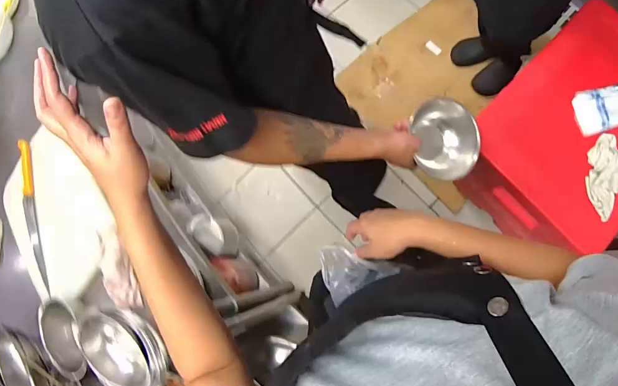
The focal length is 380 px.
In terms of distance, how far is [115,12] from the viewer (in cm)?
20.9

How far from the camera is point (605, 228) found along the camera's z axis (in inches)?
28.38

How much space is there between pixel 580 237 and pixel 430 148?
0.46 m

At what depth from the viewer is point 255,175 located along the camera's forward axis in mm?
1534

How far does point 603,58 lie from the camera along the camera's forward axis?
76.2 cm

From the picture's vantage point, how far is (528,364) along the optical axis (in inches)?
7.16

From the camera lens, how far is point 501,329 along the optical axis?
0.21 m

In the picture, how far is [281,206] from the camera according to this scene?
1.49 meters

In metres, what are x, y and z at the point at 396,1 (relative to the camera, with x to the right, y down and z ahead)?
(0.362, -0.846, 1.513)

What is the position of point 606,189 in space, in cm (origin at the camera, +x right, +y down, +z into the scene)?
(69.6, 1.8, 71.2)

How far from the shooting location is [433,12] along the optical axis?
1454mm

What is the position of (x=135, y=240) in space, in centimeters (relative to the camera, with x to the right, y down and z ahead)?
(-16.3, 4.8, 33.0)

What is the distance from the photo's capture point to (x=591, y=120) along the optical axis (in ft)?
2.47
